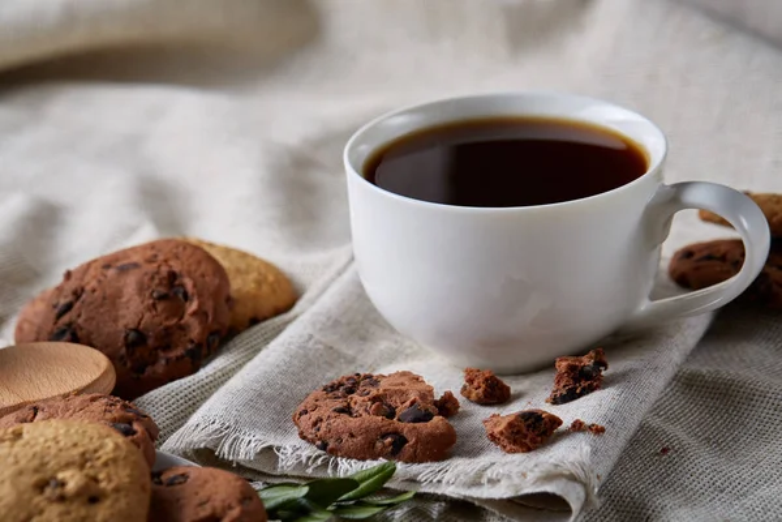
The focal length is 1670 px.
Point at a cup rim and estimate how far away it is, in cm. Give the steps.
Position in the image: (502, 210)
Endpoints: (343, 155), (666, 148)
Size in the image = sqrt((666 - 343)^2 + (155 - 148)^2) = 323 px
Real size ≈ 8.7 cm
Depth = focal length * real size / size in the image = 1670 * 8.7 / 323 = 45.0 cm
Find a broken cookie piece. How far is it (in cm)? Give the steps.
Position in the image: (378, 418)
Endpoints: (293, 414), (452, 427)
Size in the image = sqrt((452 - 293)^2 + (427 - 414)^2) = 160 px
Real size ≈ 4.1 cm
Depth = focal length * real size / size in the image = 1670 * 4.1 / 160 = 42.8 cm
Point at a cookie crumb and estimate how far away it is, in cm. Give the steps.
Position in the image: (521, 429)
Endpoints: (486, 435), (561, 424)
Size in the image = sqrt((561 - 486)^2 + (435 - 424)^2) = 76 px
Real size ≈ 1.9 cm
Depth = focal length * real size / size in the image = 1670 * 1.9 / 76 = 41.8 cm
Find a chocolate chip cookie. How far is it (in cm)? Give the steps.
Position in the image: (142, 312)
Endpoints: (20, 320), (226, 304)
Size in the image = sqrt((226 - 20)^2 + (320 - 304)^2) = 207 px
Real size ≈ 6.0 cm
Depth = focal length * real size / size in the image = 1670 * 6.0 / 207 = 48.4 cm
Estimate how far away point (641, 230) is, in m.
0.45
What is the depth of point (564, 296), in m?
0.44
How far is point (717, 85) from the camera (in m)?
0.62
